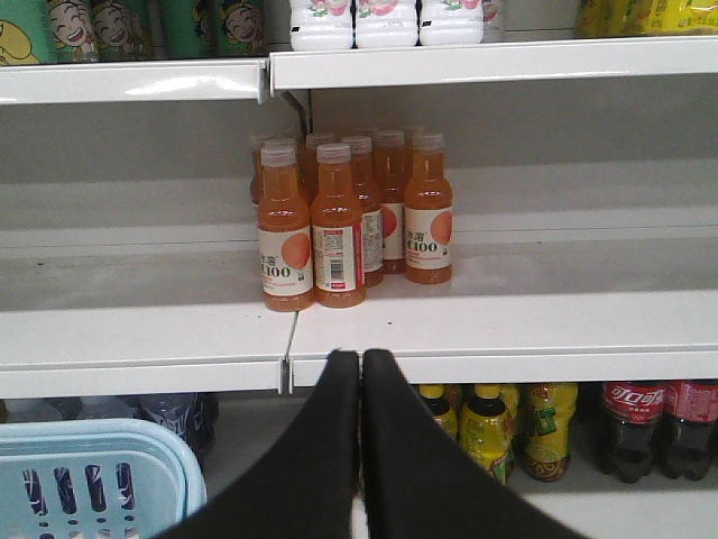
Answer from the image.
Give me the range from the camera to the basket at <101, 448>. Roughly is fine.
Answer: 32 cm
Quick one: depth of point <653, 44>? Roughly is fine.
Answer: 46 cm
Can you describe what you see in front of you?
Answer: I see white store shelves with a cluster of orange drink bottles in the middle, other drinks above and below, a light blue plastic basket at the lower left, and a dark gripper at the bottom.
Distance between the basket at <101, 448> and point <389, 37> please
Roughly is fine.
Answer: 43 cm
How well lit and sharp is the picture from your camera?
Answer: Evenly lit and fairly sharp
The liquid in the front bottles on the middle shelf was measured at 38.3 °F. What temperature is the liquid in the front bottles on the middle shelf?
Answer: 38.3 °F
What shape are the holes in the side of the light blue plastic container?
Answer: Tall, rounded slots
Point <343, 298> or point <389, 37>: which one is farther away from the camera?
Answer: point <343, 298>
